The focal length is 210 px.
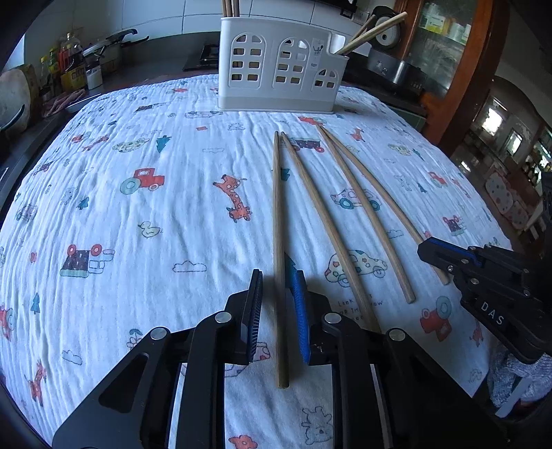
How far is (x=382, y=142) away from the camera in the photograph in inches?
11.02

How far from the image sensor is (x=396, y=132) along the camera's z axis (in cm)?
34.3

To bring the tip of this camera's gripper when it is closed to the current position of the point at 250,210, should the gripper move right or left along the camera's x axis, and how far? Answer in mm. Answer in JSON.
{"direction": "left", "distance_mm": 21}

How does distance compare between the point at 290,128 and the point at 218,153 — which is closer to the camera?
the point at 218,153

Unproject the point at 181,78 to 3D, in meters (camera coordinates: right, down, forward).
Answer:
(-0.231, -0.346, 0.383)

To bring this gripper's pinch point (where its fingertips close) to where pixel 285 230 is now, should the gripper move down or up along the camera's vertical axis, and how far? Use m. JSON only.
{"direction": "up", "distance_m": 0.029}

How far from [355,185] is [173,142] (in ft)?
0.650

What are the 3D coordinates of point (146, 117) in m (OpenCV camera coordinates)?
(-0.197, -0.158, 0.244)

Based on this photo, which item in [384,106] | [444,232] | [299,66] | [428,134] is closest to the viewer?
[444,232]

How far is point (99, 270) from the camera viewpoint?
10.7 cm

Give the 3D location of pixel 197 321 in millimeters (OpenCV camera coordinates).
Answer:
(-46, 55, 105)

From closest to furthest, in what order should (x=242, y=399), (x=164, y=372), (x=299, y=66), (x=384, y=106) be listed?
1. (x=164, y=372)
2. (x=242, y=399)
3. (x=299, y=66)
4. (x=384, y=106)

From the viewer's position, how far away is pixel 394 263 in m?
0.146

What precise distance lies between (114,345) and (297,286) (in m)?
0.116

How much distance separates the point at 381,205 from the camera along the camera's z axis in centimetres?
18.9

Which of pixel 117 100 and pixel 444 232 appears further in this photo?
pixel 117 100

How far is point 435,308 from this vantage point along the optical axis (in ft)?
0.414

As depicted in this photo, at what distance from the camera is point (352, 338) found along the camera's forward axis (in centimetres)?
6.2

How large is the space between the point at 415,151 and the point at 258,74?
281 millimetres

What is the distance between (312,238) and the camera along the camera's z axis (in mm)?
152

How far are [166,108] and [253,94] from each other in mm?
140

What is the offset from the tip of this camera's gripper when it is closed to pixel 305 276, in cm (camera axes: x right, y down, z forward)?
(1.8, 0.0, 0.3)

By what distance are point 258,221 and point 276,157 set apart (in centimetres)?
7.8

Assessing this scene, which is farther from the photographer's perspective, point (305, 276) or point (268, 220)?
point (268, 220)

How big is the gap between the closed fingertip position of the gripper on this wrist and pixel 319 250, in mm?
37

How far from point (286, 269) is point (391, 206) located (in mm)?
128

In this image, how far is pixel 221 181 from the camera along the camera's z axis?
0.577 ft
